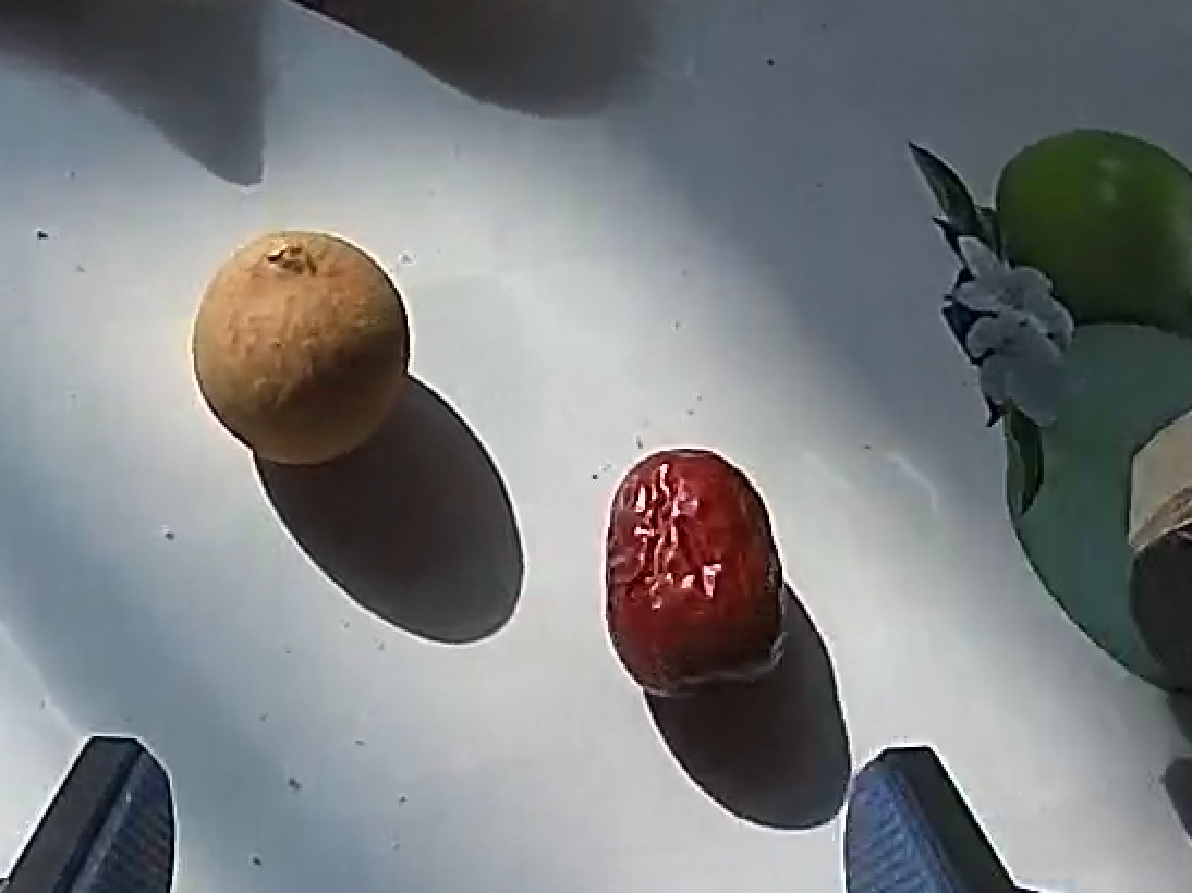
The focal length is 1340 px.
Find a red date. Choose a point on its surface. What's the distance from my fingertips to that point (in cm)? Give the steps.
Where the fingertips would meet: at (502, 801), depth ~ 13.1 cm
Red date: at (696, 595), depth ~ 14.1 cm
Ahead = object depth - fingertip depth = 14.1 - 13.1 = 1.0 cm
Right of the fingertips ~ 2.1 cm
Down from the fingertips ~ -2.0 cm
Straight-line distance = sqrt(ahead**2 + right**2 + down**2) = sqrt(1.0**2 + 2.1**2 + (-2.0)**2) = 3.1 cm
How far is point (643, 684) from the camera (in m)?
0.147
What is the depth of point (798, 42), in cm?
19.3
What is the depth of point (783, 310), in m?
0.176
